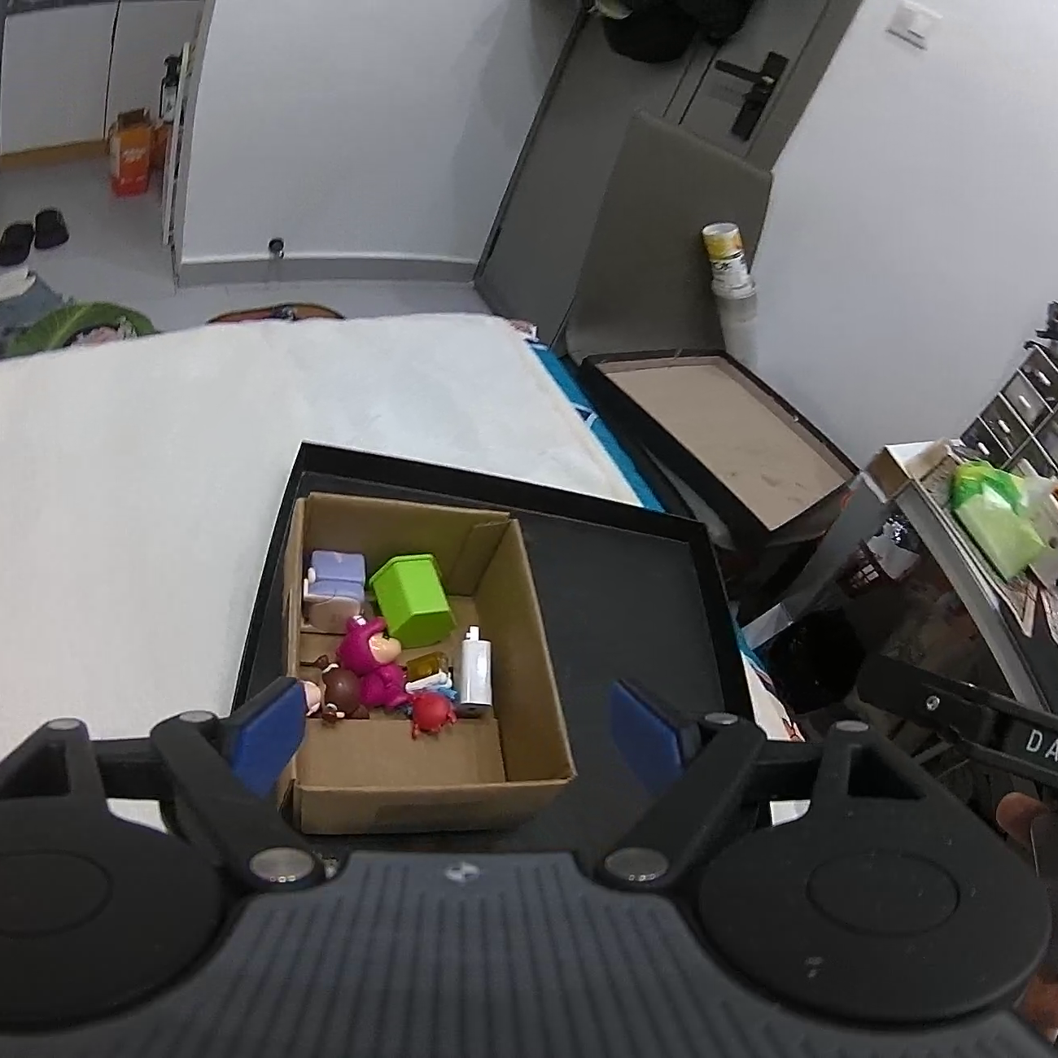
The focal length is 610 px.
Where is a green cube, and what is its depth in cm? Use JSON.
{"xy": [412, 599], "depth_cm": 40.6}
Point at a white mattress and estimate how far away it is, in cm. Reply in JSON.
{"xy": [59, 528], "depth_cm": 41.6}
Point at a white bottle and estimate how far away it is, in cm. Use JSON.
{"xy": [477, 672], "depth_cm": 39.3}
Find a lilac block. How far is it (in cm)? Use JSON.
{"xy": [335, 577], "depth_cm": 40.8}
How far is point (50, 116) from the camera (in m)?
1.535
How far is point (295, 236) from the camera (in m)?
1.456
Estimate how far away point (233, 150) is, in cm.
116.8
